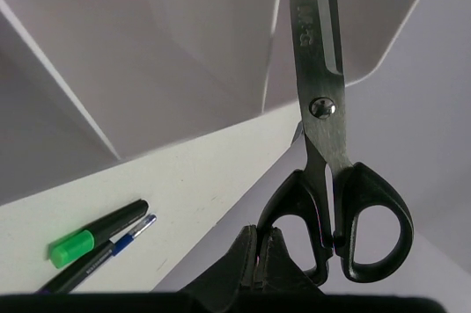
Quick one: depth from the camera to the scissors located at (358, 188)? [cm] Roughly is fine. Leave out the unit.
14
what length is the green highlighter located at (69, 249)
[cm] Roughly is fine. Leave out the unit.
11
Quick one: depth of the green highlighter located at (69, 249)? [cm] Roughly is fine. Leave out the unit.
30
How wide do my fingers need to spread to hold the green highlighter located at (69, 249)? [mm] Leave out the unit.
22
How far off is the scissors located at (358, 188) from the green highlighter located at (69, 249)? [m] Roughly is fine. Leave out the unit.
0.27
